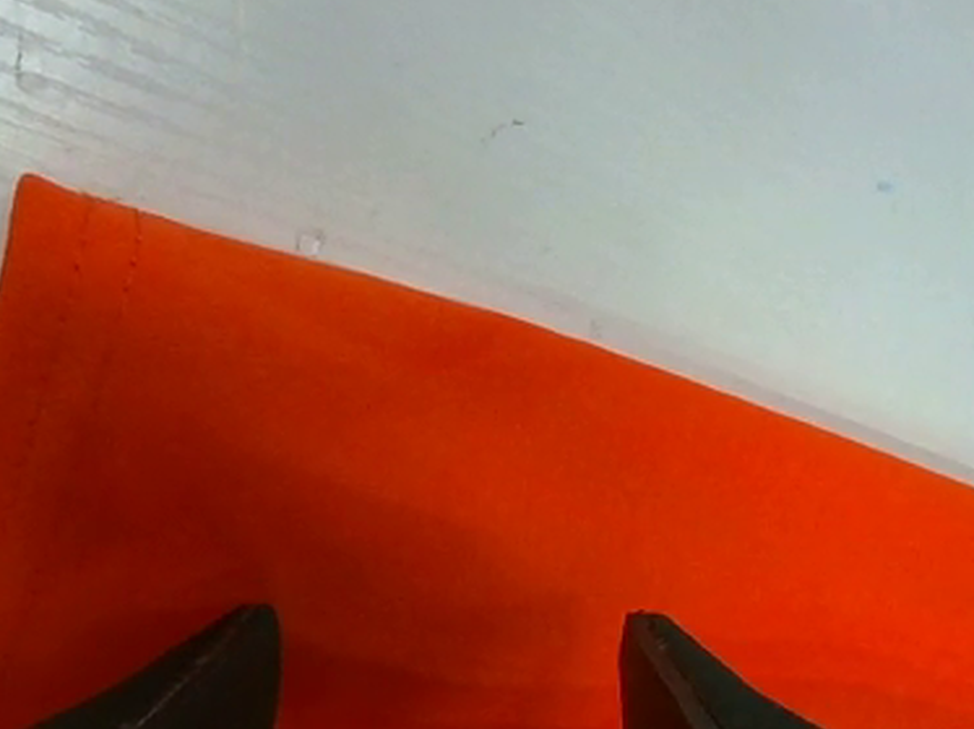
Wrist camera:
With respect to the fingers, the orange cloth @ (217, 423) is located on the left.
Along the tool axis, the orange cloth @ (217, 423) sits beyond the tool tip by twenty-three millimetres.
